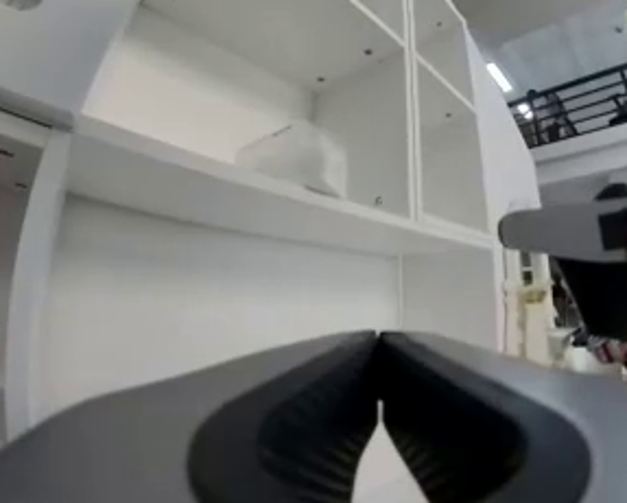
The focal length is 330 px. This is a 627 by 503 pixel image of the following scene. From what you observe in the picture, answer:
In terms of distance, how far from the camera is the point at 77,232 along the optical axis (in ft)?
1.289

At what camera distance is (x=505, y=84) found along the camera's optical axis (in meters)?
4.869

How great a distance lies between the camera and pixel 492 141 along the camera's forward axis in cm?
141.1

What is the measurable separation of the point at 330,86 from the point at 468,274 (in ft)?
1.630

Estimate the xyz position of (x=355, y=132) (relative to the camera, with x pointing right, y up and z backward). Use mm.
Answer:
(71, 209, -551)

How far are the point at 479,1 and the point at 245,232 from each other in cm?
579.1

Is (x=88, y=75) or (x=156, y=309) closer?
(x=88, y=75)

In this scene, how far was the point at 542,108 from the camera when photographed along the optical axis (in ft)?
11.774

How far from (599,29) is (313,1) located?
6.649 m

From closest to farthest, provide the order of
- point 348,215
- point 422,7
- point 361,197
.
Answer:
point 348,215 → point 361,197 → point 422,7

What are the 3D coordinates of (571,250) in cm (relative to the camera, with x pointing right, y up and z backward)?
(13.2, -0.6, -14.3)

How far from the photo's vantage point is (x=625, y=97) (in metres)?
2.711

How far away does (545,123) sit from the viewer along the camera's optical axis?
3654 millimetres

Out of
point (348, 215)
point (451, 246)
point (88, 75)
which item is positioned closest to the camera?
point (88, 75)

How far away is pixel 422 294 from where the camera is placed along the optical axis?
2.445 ft

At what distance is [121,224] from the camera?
1.408 ft

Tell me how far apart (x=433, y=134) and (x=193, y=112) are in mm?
555

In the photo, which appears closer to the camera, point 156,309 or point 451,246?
point 156,309

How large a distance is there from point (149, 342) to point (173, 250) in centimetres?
13.0

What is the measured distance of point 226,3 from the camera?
41.2 centimetres

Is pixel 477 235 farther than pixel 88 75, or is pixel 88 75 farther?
pixel 477 235

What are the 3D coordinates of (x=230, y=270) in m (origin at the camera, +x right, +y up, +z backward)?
(-0.130, -0.031, -0.531)

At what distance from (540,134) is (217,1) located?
4726mm
